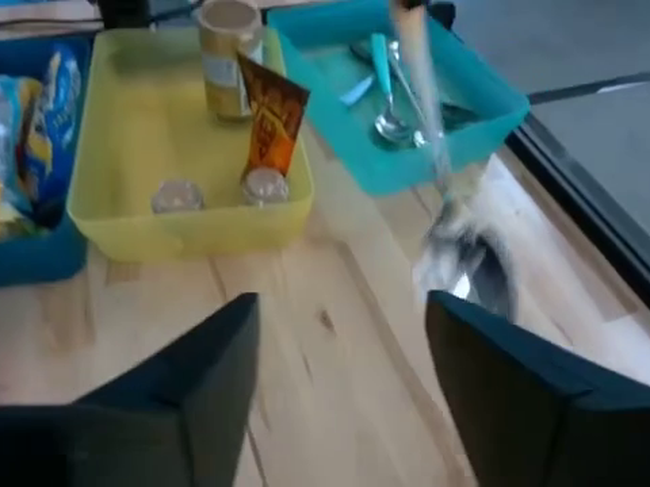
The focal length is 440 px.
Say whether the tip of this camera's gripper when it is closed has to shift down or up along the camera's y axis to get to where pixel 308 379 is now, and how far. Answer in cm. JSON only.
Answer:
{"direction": "down", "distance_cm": 8.4}

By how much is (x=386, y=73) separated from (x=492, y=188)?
0.627 feet

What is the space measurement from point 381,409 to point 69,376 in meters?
0.227

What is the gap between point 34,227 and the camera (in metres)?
0.353

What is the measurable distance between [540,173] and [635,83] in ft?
7.360

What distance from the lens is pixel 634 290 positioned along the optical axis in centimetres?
40.6

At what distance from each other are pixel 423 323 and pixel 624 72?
250.4 cm

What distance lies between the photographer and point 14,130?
0.347 meters

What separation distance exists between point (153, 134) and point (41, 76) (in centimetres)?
12.3

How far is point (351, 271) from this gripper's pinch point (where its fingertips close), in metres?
0.279

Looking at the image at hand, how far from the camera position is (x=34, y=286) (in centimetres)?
34.6

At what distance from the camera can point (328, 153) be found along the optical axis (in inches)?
18.44

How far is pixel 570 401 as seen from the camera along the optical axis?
0.062 meters

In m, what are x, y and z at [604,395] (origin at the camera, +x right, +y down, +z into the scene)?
(0.039, 0.021, 0.062)

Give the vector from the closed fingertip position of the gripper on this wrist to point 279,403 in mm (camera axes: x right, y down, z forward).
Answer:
(-40, 98, 208)

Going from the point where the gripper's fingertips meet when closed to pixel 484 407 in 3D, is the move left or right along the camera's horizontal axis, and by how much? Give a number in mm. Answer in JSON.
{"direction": "right", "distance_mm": 24}

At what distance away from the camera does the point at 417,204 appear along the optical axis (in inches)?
17.30

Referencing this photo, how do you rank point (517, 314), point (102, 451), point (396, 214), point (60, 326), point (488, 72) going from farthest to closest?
point (488, 72), point (396, 214), point (517, 314), point (60, 326), point (102, 451)

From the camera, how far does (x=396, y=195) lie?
44.4 centimetres

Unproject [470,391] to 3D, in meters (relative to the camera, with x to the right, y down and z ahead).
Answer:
(0.029, 0.030, 0.090)

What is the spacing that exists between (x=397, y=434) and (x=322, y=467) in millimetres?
58

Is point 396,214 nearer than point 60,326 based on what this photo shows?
No

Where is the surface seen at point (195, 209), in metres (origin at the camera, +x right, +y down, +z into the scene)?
(-0.100, -0.027, 0.338)

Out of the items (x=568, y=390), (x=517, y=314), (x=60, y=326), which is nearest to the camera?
(x=568, y=390)

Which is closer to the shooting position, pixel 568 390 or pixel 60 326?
pixel 568 390

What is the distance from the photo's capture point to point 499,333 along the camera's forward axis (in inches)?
3.31

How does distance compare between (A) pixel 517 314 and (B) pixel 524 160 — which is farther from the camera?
(B) pixel 524 160
